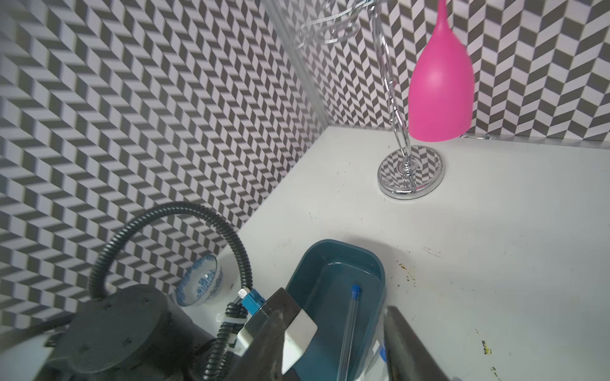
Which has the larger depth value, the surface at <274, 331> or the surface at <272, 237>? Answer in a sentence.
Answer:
The surface at <272, 237> sits farther back.
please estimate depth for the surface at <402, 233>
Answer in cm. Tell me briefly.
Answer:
About 42.3cm from the camera.
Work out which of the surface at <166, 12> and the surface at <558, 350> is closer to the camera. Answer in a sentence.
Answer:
The surface at <558, 350> is nearer.
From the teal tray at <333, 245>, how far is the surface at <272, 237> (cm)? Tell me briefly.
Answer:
Somewhere around 22.4cm.
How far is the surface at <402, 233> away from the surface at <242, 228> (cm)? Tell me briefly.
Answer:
Somewhere around 44.7cm.
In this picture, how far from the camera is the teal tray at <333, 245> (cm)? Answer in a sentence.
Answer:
It's about 39.9cm away.
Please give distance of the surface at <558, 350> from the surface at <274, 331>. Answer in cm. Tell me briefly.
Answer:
About 36.6cm, straight-line.
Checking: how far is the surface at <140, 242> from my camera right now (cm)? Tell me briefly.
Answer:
Somewhere near 52.9cm.
